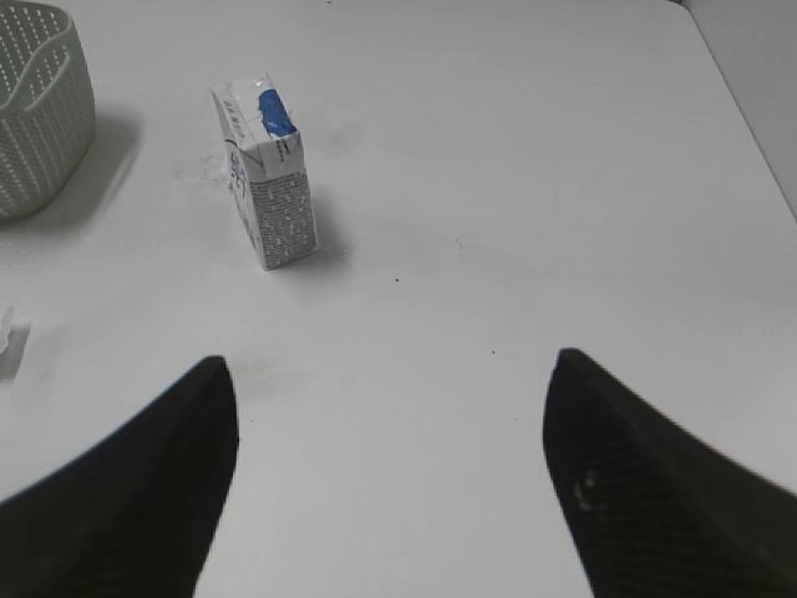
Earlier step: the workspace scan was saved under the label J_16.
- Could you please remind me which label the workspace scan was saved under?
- The workspace scan was saved under the label J_16.
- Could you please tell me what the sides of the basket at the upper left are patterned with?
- Rows of small holes
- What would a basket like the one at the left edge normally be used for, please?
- Holding or storing items
- How far is the carton at column 264, row 175 from my fingertips? Measure in cm.
- 24.4 cm
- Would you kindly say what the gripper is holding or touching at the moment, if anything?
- The gripper does not appear to be holding or touching anything.
